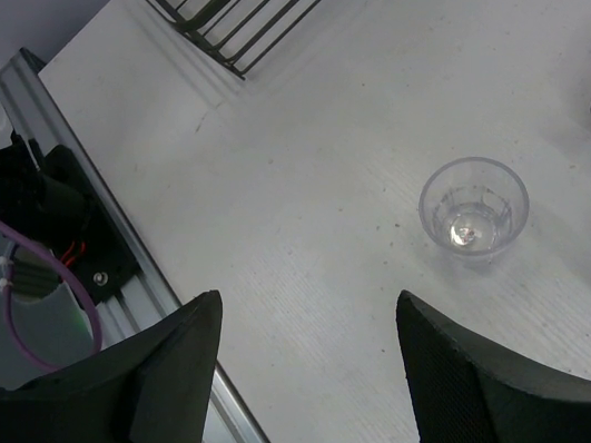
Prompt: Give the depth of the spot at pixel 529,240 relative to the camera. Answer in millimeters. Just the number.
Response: 308

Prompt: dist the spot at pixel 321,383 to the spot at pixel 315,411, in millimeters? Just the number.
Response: 21

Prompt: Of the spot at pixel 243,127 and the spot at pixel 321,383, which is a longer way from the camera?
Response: spot at pixel 243,127

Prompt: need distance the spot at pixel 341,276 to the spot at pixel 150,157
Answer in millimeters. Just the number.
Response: 249

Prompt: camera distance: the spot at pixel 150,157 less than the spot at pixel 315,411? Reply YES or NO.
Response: NO

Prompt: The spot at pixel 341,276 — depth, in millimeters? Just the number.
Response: 351

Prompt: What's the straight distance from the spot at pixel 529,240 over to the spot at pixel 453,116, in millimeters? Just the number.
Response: 119

